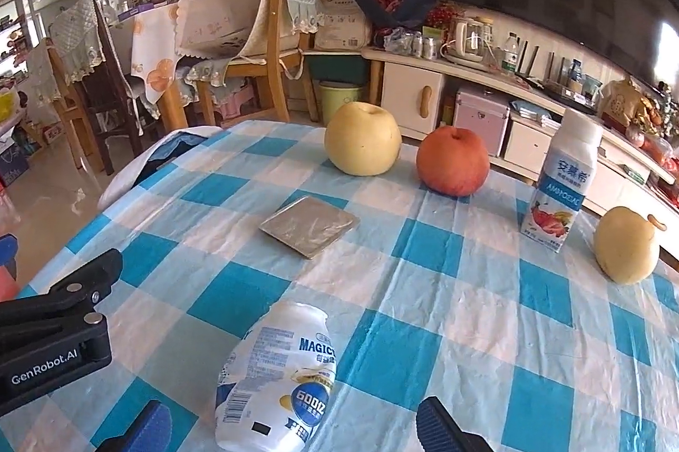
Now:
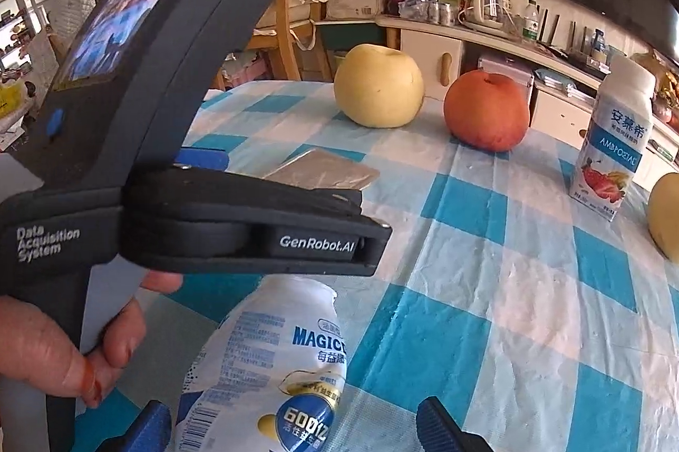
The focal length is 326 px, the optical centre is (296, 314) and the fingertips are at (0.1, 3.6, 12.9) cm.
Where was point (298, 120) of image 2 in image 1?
[292, 165]
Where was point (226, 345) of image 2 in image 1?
[251, 351]
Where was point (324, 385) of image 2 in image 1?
[322, 377]
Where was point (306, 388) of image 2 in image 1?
[309, 378]
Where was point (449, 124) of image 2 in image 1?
[420, 173]
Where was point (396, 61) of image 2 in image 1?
[378, 119]
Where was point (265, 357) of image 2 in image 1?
[281, 359]
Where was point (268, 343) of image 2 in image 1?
[282, 349]
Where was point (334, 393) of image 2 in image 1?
[328, 382]
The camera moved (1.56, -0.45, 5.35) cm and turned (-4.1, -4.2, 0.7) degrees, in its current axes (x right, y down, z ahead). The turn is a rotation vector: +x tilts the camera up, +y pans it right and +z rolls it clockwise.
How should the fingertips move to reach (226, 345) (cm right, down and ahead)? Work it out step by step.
In image 1: (251, 351)
Lens distortion: small
With the camera's turn undone = (251, 351) rotated by (4.1, 4.2, -0.7) degrees = (276, 328)
Parallax in x = 276 − 226 = 50 px
Pixels from centre = 276 − 296 = -20 px
Depth = (focal length × move right − pixels from centre × move ahead) / parallax = (326 × 1.56 − (-20) × 5.35) / 50 = (508.56 − (-107)) / 50 = 615.56 / 50 = 12.3 cm
Right of the camera = (x − centre x) × depth / focal length = (226 − 296) × 12.3 / 326 = -2.6 cm
Down from the camera = (y − centre y) × depth / focal length = (345 − 314) × 12.3 / 326 = 1.2 cm
Offset = (right, down, depth) − fingertips = (-2.6, 1.2, 12.3) − (0.1, 3.6, 12.9) = (-2.7, -2.4, -0.6) cm
Between the fingers? no
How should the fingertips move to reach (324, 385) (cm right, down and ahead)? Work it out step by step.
In image 1: (322, 377)
Lens distortion: small
With the camera's turn undone = (322, 377) rotated by (4.1, 4.2, -0.7) degrees = (346, 353)
Parallax in y = 353 − 385 = -32 px
Pixels from centre = 353 − 314 = 39 px
Depth = (focal length × move down − pixels from centre × move ahead) / parallax = (326 × (-0.45) − 39 × 5.35) / (-32) = (-146.7 − 208.65) / (-32) = -355.35 / (-32) = 11.1 cm
Right of the camera = (x − centre x) × depth / focal length = (324 − 296) × 11.1 / 326 = 1.0 cm
Down from the camera = (y − centre y) × depth / focal length = (385 − 314) × 11.1 / 326 = 2.4 cm
Offset = (right, down, depth) − fingertips = (1.0, 2.4, 11.1) − (0.1, 3.6, 12.9) = (0.9, -1.2, -1.8) cm
Between the fingers? maybe
